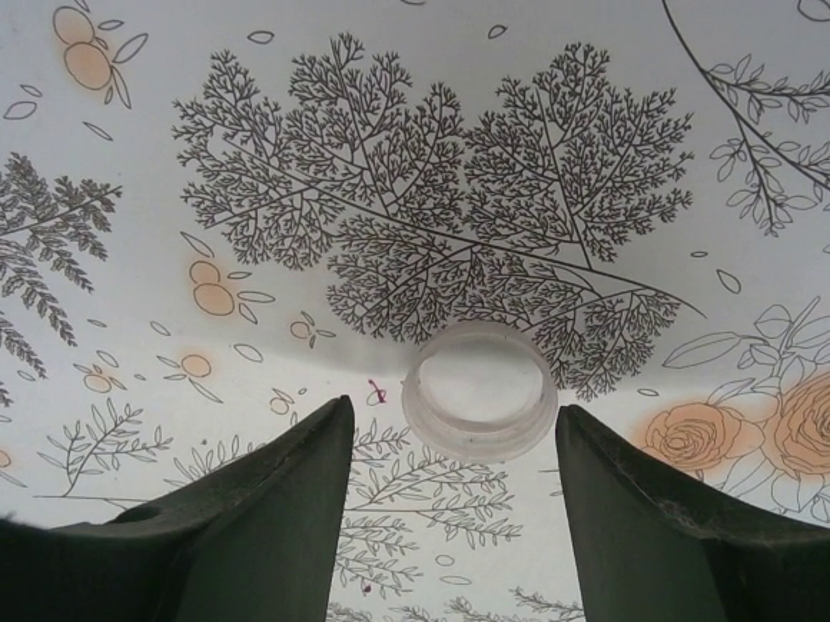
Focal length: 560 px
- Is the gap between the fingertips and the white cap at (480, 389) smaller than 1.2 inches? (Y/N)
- Y
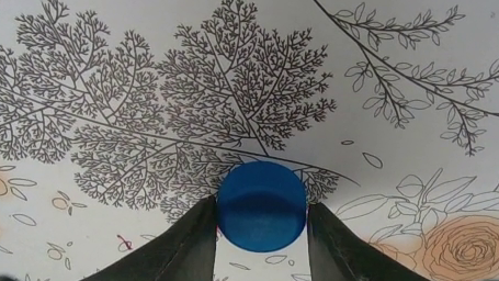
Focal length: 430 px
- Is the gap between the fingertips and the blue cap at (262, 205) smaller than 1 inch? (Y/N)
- Y
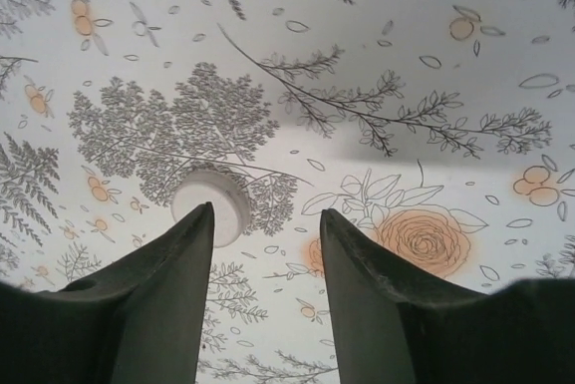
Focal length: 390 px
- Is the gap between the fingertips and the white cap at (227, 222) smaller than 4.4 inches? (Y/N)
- Y
